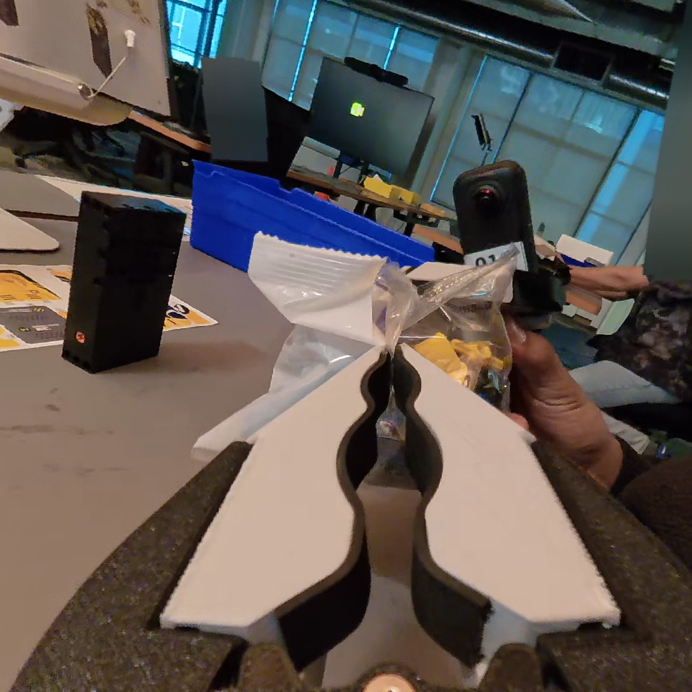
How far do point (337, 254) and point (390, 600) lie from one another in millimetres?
165

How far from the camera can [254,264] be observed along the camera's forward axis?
0.16m

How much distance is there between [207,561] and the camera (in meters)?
0.07

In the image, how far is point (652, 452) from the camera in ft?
5.03

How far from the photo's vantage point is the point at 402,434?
5.59 inches

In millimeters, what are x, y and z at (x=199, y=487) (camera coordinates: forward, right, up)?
(85, -25, -25)

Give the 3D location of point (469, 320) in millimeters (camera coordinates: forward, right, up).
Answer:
(167, 44, 8)

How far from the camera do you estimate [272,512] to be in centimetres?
7.9

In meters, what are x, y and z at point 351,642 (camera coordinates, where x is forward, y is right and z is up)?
(0.192, 0.003, -0.126)

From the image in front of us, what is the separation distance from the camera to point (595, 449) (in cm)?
25.9

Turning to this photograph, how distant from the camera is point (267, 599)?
0.211ft

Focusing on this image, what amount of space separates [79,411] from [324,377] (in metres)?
0.19

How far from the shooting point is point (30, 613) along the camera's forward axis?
0.17 m

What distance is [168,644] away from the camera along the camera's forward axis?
0.06m
